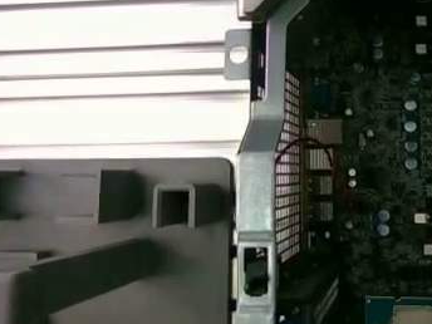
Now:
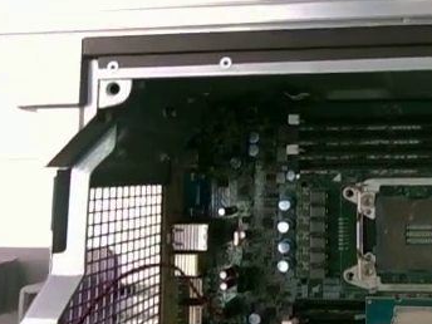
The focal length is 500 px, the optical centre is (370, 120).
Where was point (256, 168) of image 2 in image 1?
[379, 73]
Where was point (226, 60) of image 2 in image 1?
out of view
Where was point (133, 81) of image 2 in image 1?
out of view
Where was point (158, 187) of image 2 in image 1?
[297, 81]
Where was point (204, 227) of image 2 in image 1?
[338, 122]
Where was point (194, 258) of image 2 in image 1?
[327, 152]
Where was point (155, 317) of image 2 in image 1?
[297, 204]
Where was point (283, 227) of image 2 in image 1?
[410, 127]
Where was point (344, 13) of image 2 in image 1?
out of view
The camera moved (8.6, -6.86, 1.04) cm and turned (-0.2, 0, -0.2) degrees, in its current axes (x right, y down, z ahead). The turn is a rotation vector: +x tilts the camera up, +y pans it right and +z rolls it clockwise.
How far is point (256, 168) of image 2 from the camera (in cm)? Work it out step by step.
In image 1: (379, 73)
Lens distortion: small
Corrected for the turn = (379, 73) rotated by (0.2, 0, 0.2) degrees = (379, 71)
Shift in x = 379 − 256 = 123 px
Pixels from centre = 379 − 370 = 9 px
Depth = (focal length × move right − pixels from centre × move ahead) ÷ shift = (500 × 8.6 − 9 × 1.04) ÷ 123 = (4300 − 9.36) ÷ 123 = 4290.64 ÷ 123 = 34.9 cm
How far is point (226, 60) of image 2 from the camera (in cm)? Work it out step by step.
In image 1: out of view, so can't triangulate
Estimated depth ≈ 20.3 cm
